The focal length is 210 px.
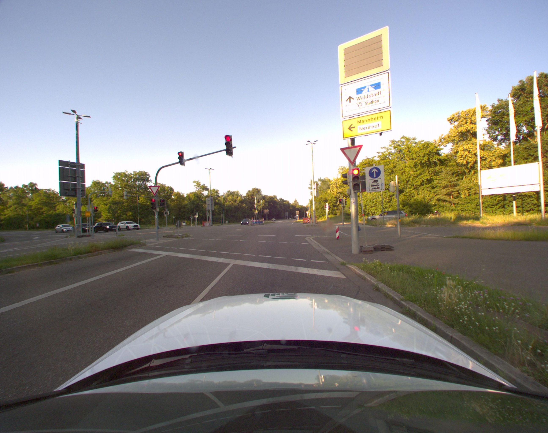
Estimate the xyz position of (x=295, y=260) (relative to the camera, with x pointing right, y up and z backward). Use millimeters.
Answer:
(596, -1495, -6892)

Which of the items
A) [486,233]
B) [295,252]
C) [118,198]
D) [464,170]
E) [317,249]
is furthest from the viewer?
[118,198]

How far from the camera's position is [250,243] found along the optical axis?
1141cm

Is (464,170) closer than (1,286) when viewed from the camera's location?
No

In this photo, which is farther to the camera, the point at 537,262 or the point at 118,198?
the point at 118,198

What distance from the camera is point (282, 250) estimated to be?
906 centimetres

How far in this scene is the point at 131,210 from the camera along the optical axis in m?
67.4

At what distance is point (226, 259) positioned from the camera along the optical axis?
730 cm

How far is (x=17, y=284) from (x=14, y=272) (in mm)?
1978

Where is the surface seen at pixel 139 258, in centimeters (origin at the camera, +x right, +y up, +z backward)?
(-539, -167, -800)

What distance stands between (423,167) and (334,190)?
24283 millimetres

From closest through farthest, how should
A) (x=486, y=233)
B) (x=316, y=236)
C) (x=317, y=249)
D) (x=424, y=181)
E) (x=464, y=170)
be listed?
(x=317, y=249) < (x=486, y=233) < (x=316, y=236) < (x=464, y=170) < (x=424, y=181)

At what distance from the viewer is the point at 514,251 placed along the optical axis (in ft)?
21.2

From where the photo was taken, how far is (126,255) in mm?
8606

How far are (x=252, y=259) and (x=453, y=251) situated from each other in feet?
22.5

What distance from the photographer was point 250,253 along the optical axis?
8.49 m

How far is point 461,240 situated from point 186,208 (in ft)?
232

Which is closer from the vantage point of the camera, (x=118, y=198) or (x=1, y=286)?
(x=1, y=286)

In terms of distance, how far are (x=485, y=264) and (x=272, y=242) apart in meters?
8.32

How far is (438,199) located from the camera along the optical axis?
41.0m

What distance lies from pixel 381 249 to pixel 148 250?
10628mm

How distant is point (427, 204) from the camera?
120ft

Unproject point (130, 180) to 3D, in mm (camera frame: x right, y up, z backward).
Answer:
(-49043, 11369, -68037)
